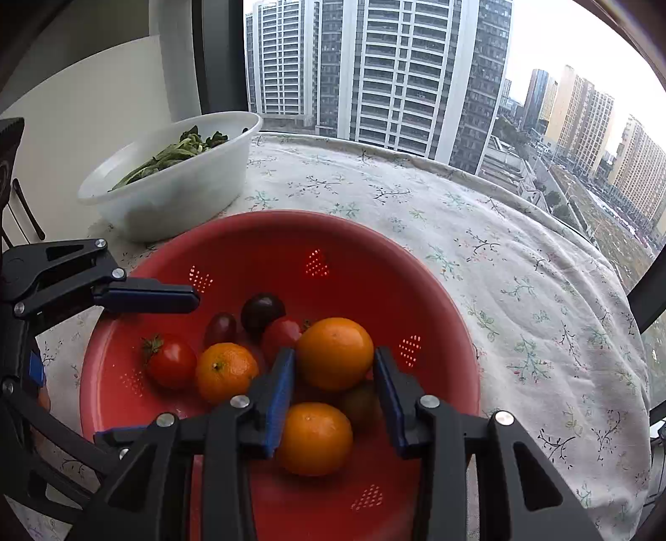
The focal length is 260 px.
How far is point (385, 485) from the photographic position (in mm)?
78

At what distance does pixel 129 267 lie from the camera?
196mm

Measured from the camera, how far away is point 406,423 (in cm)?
6.7

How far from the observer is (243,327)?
0.150m

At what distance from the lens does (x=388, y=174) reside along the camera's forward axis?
1.049 ft

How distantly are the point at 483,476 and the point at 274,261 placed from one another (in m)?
0.159

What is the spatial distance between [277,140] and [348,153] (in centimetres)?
13.6

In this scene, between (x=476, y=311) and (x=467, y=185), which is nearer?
(x=476, y=311)

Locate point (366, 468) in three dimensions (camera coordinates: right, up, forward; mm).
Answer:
(16, -92, 94)

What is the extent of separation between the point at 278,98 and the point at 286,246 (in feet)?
1.685

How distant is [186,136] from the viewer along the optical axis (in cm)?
28.9

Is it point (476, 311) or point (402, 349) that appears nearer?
point (402, 349)

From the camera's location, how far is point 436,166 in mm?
338

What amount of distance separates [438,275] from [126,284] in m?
0.207

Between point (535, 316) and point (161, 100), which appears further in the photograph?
point (161, 100)

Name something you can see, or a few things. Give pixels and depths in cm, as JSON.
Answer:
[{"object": "colander", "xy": [375, 266], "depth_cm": 14.4}, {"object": "large orange", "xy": [335, 354], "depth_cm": 10.3}]

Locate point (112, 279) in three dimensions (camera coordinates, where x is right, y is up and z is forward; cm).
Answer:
(-8.9, -0.2, 7.6)

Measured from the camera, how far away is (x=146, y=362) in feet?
0.364
